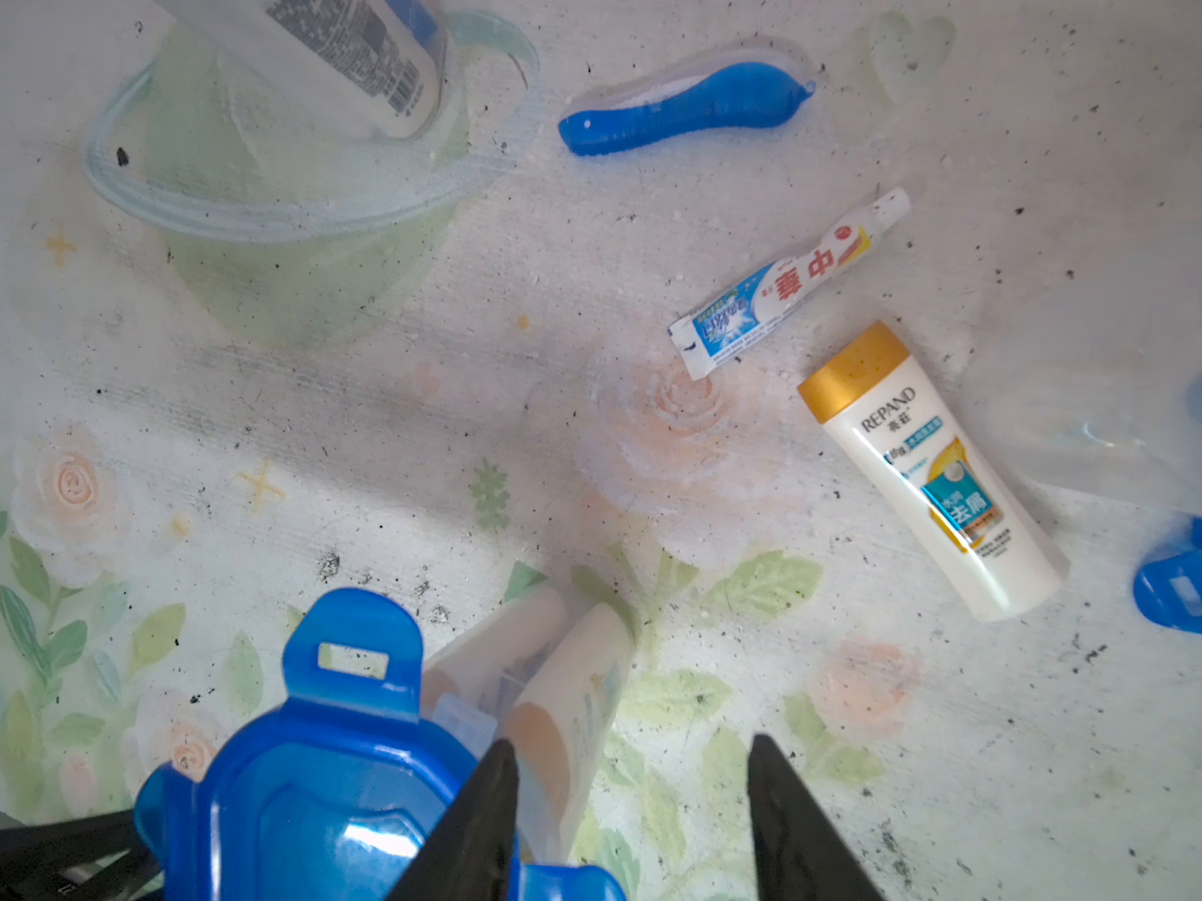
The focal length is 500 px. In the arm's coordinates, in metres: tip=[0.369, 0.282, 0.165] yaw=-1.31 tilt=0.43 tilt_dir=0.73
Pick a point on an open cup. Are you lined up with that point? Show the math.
Open cup: at (273, 171)
Spot straight below the gripper: (695, 555)
Error right in the picture ≈ -0.228 m
Error up in the picture ≈ 0.184 m
Picture right, in the arm's axes = (cos(yaw), sin(yaw)) = (cos(-1.31), sin(-1.31)) = (0.258, -0.966)
Picture up, in the arm's axes = (-sin(yaw), cos(yaw)) = (0.966, 0.258)
Move = error right · picture right + error up · picture up = -0.228 · (0.258, -0.966) + 0.184 · (0.966, 0.258) = (0.119, 0.268) m
New position = tip + move = (0.369, 0.282) + (0.119, 0.268) = (0.488, 0.550) m
Length of the move = √(0.119² + 0.268²) = 0.293 m
Lined up (within 0.02 m)? 0.293 ≥ 0.02, so no
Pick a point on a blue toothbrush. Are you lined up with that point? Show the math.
Blue toothbrush: at (686, 106)
Spot straight below the gripper: (695, 555)
Error right in the picture ≈ -0.007 m
Error up in the picture ≈ 0.186 m
Picture right, in the arm's axes = (cos(yaw), sin(yaw)) = (cos(-1.31), sin(-1.31)) = (0.258, -0.966)
Picture up, in the arm's axes = (-sin(yaw), cos(yaw)) = (0.966, 0.258)
Move = error right · picture right + error up · picture up = -0.007 · (0.258, -0.966) + 0.186 · (0.966, 0.258) = (0.178, 0.055) m
New position = tip + move = (0.369, 0.282) + (0.178, 0.055) = (0.547, 0.337) m
Length of the move = √(0.178² + 0.055²) = 0.186 m
Lined up (within 0.02 m)? 0.186 ≥ 0.02, so no
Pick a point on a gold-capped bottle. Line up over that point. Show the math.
Gold-capped bottle: at (936, 475)
Spot straight below the gripper: (695, 555)
Error right in the picture ≈ 0.096 m
Error up in the picture ≈ 0.041 m
Picture right, in the arm's axes = (cos(yaw), sin(yaw)) = (cos(-1.31), sin(-1.31)) = (0.258, -0.966)
Picture up, in the arm's axes = (-sin(yaw), cos(yaw)) = (0.966, 0.258)
Move = error right · picture right + error up · picture up = 0.096 · (0.258, -0.966) + 0.041 · (0.966, 0.258) = (0.064, -0.082) m
New position = tip + move = (0.369, 0.282) + (0.064, -0.082) = (0.433, 0.200) m
Length of the move = √(0.064² + (-0.082)²) = 0.104 m
Lined up before moving (within 0.02 m)? 0.104 ≥ 0.02, so no
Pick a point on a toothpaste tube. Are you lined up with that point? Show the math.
Toothpaste tube: at (787, 284)
Spot straight below the gripper: (695, 555)
Error right in the picture ≈ 0.038 m
Error up in the picture ≈ 0.115 m
Picture right, in the arm's axes = (cos(yaw), sin(yaw)) = (cos(-1.31), sin(-1.31)) = (0.258, -0.966)
Picture up, in the arm's axes = (-sin(yaw), cos(yaw)) = (0.966, 0.258)
Move = error right · picture right + error up · picture up = 0.038 · (0.258, -0.966) + 0.115 · (0.966, 0.258) = (0.121, -0.007) m
New position = tip + move = (0.369, 0.282) + (0.121, -0.007) = (0.490, 0.275) m
Length of the move = √(0.121² + (-0.007)²) = 0.121 m
Lined up (within 0.02 m)? 0.121 ≥ 0.02, so no
